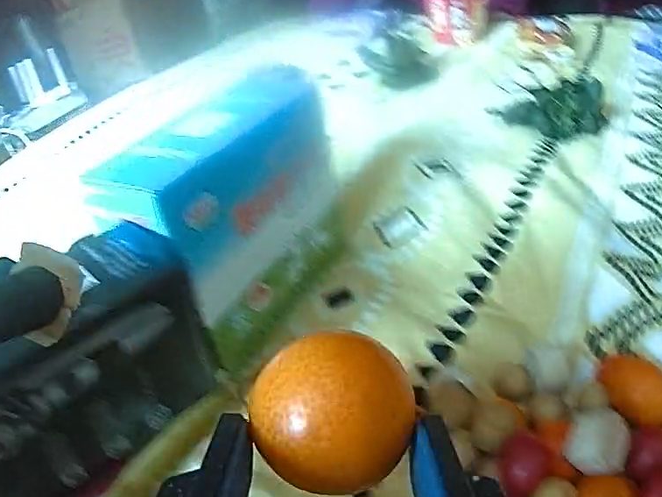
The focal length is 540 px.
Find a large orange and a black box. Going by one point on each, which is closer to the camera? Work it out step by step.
Large orange: at (333, 401), depth ~ 10.6 cm
Black box: at (26, 433), depth ~ 22.6 cm
Comparison: 10.6 < 22.6
Answer: large orange
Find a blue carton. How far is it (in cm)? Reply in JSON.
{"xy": [235, 180], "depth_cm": 32.4}
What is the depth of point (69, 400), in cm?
23.9
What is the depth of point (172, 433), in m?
0.301
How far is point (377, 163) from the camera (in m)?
0.544
